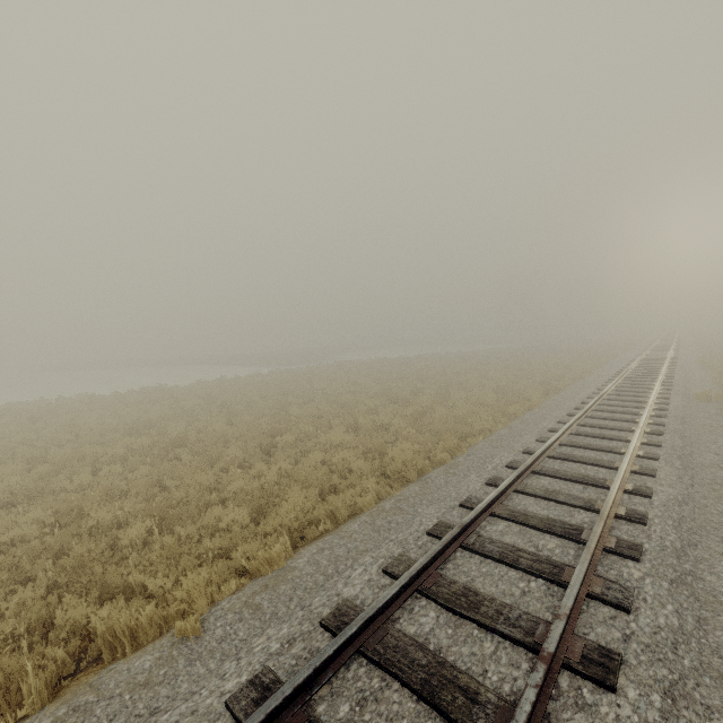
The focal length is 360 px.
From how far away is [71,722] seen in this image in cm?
317

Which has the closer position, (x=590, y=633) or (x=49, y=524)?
(x=590, y=633)

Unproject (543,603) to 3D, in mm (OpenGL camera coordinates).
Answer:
(2044, -2715, -4051)

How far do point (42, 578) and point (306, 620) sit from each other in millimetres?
4437

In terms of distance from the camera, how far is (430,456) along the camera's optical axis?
9945 millimetres

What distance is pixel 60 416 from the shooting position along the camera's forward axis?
1641 cm

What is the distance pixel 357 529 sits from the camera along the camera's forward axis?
6027 mm

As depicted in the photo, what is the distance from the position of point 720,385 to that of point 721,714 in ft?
65.1

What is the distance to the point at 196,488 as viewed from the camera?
7859 millimetres

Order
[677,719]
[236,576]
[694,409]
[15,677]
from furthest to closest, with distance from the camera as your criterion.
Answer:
[694,409]
[236,576]
[15,677]
[677,719]

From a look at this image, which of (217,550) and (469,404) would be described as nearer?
(217,550)

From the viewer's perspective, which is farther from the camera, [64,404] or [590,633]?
[64,404]

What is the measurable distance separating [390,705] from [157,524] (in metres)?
5.81

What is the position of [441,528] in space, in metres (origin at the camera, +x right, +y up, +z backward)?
(1.22, -2.56, -5.56)

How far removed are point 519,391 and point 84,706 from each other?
18449mm

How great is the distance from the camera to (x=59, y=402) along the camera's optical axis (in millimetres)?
21375

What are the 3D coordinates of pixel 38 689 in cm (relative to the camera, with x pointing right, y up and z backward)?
(-328, -334, -368)

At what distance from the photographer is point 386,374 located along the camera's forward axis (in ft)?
85.8

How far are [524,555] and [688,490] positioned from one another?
14.1ft

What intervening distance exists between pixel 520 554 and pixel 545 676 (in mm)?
1951

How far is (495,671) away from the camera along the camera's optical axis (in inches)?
129

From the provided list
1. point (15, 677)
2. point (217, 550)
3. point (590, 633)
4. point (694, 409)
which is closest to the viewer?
point (590, 633)
